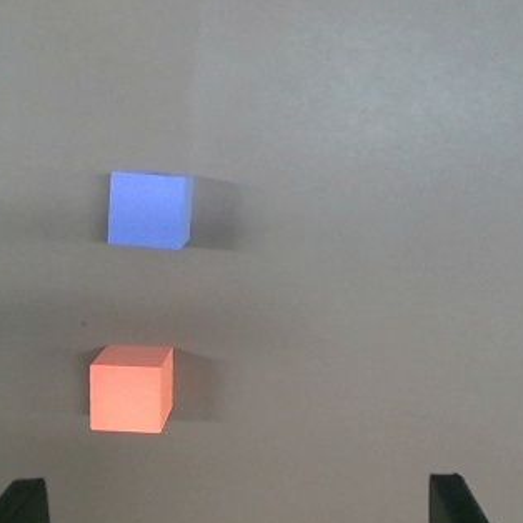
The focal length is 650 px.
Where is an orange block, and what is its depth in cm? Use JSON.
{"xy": [134, 388], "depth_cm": 55.9}
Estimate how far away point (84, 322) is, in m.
0.61
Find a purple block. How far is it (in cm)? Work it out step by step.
Pixel: (150, 207)
Endpoints: (109, 207), (192, 213)
Size in pixels = √((192 - 109)² + (213 - 207)²) = 83 px
True size ≈ 6.8 cm
Distance from the camera = focal length · true size / size in pixels = 650 · 6.8 / 83 = 53.3 cm
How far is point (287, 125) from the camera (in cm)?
57.3
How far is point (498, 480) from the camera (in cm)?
63.2
